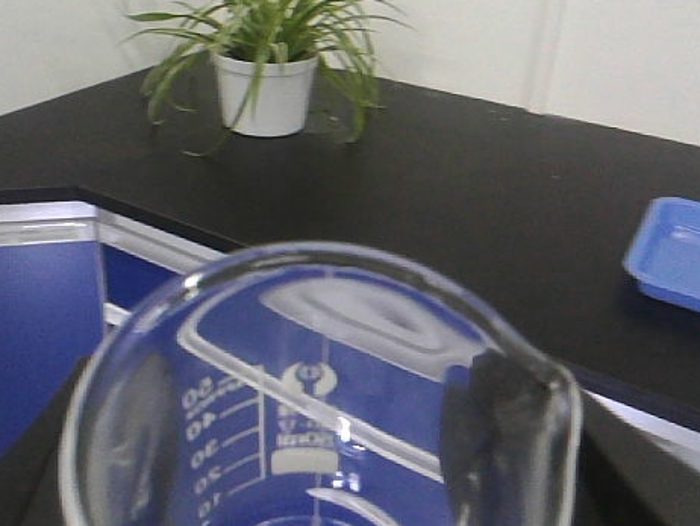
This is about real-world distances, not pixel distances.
Between point <415, 323> and point <288, 320>, how far is it? about 2.0 centimeters
What's the as-the-crow-flies distance from point <390, 399> to point <375, 193>? about 93.8 centimeters
depth from camera for point <525, 461> about 10.0 centimeters
Distance between point <525, 461> and point <294, 26> please about 108.5 centimeters
Tell me the distance from the camera to point <294, 26>. about 110.9 centimeters
i need the depth for point <415, 323> about 11.6 centimeters
Relative to the camera, is point <390, 399> farther off than point <375, 193>? no
Need depth of point <371, 325> from the camera. about 11.9 centimeters
